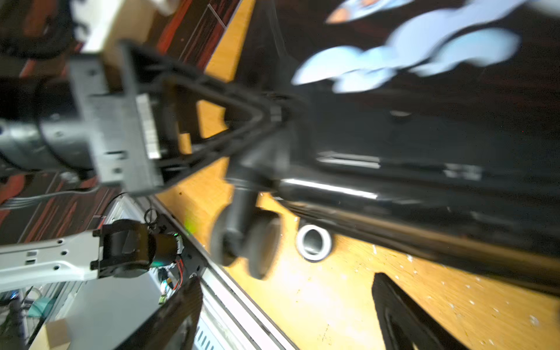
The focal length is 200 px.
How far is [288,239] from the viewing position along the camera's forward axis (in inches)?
13.66

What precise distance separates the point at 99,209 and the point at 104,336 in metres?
0.31

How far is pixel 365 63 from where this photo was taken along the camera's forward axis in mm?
140

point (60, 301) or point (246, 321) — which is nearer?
point (246, 321)

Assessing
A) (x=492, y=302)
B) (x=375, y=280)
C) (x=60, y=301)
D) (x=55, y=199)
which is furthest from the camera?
(x=60, y=301)

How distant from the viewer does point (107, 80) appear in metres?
0.10

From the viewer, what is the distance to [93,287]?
0.53m

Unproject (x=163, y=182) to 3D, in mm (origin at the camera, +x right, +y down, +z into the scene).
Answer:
(-67, 4, 112)

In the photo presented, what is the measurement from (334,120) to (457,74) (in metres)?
0.07

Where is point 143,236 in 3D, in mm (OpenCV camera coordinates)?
(-251, 106, 356)

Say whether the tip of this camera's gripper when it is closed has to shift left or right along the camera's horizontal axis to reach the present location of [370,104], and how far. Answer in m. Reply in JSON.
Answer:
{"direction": "right", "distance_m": 0.059}

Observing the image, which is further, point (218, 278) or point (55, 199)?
point (55, 199)

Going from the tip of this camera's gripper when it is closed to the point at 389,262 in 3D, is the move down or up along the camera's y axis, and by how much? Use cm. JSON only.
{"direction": "down", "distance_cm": 6.6}

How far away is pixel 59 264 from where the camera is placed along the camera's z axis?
27.1 centimetres

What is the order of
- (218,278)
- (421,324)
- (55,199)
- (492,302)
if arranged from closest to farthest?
(421,324) → (492,302) → (218,278) → (55,199)

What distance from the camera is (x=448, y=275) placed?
247 mm

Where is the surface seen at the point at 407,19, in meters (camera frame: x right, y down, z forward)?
(0.089, -0.101, 0.137)

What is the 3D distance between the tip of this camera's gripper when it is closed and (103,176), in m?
0.11

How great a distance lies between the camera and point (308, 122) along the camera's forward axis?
5.49 inches

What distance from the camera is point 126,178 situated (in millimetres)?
108

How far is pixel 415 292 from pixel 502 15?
27.5cm

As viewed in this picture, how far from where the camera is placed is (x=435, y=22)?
12.9 centimetres

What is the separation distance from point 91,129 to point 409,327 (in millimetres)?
166

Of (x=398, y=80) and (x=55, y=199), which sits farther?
(x=55, y=199)

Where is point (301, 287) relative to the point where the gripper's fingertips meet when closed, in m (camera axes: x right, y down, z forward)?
(0.032, 0.121, 0.224)

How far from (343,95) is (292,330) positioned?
330 millimetres

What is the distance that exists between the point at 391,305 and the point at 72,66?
183mm
